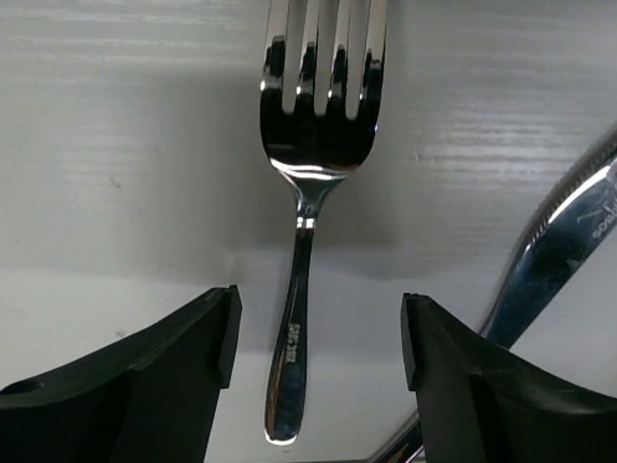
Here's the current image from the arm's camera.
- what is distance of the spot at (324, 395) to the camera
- 19.2 centimeters
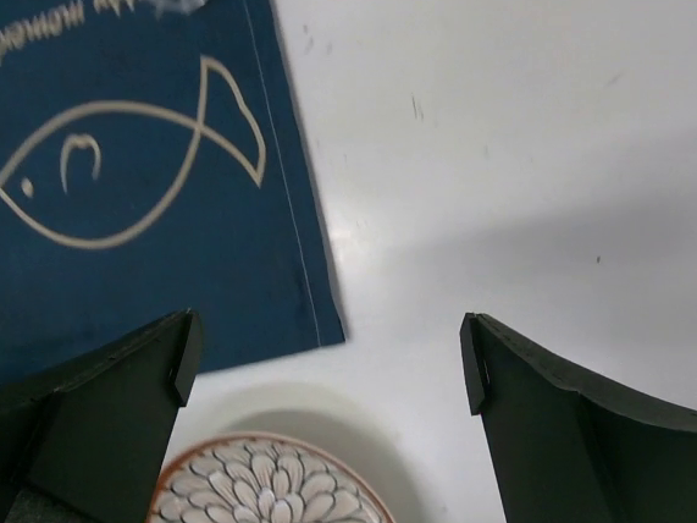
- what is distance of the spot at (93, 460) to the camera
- 9.3 centimeters
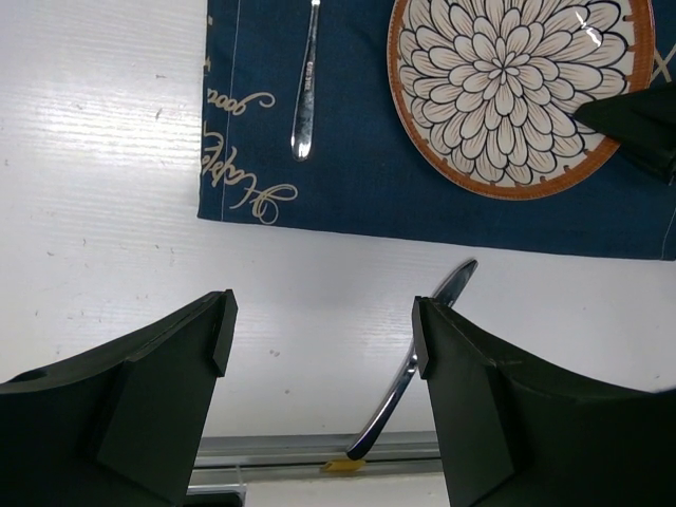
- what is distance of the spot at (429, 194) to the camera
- 35.3 centimeters
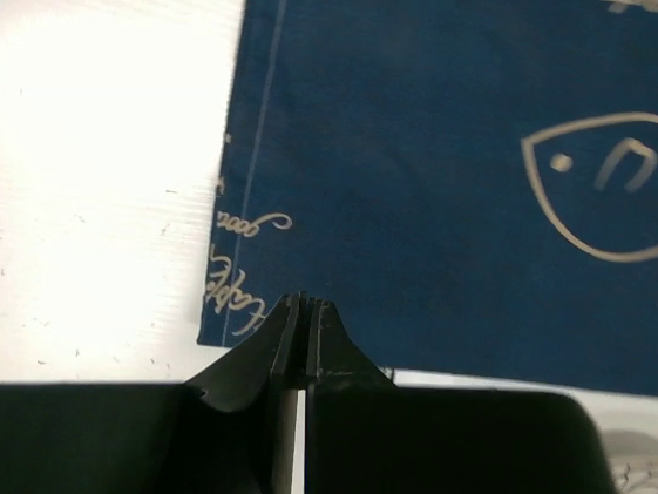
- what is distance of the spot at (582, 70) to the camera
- 31.2 centimeters
